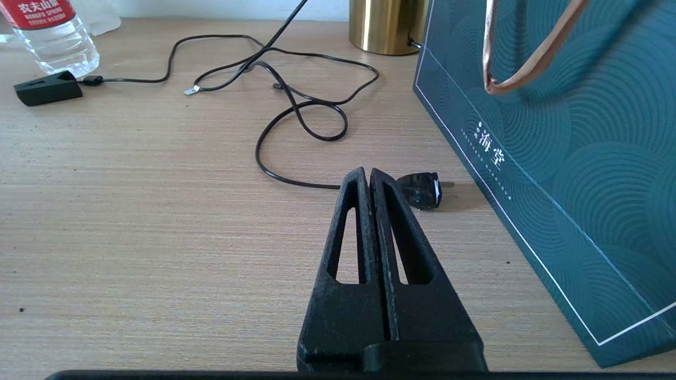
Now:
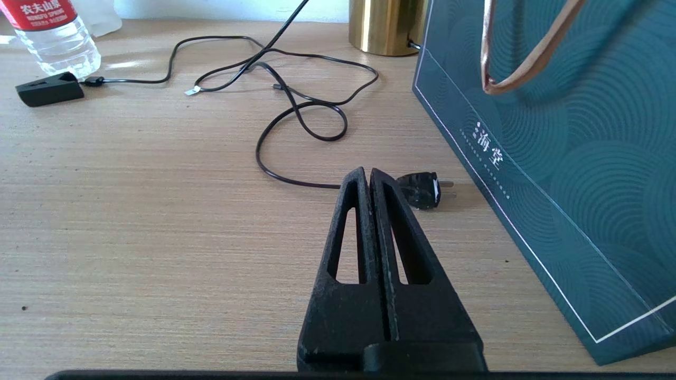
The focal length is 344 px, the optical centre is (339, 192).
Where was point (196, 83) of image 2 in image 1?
[195, 82]
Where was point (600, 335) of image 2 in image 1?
[603, 338]
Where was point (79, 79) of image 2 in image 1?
[77, 78]
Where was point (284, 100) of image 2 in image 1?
[284, 99]
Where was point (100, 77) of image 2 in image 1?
[98, 76]
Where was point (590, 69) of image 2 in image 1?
[593, 69]
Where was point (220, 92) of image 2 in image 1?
[219, 92]
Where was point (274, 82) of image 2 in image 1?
[274, 81]
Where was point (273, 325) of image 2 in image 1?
[273, 327]
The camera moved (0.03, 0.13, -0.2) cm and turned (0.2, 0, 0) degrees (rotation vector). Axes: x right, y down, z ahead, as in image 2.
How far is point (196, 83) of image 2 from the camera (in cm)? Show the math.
Same point in image 1: (195, 82)
Lens distortion: small
Without the rotation = (195, 82) rotated by (-0.2, 0, 0) degrees = (195, 83)
Disparity in x = 195 − 196 = -1 px, too small to triangulate
Estimated depth ≈ 40.5 cm
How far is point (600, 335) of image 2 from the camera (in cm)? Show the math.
Same point in image 1: (603, 338)
Lens distortion: small
Without the rotation = (603, 338) rotated by (-0.2, 0, 0) degrees = (603, 339)
Disparity in y = 339 − 335 = 4 px, too small to triangulate
Estimated depth ≈ 19.5 cm
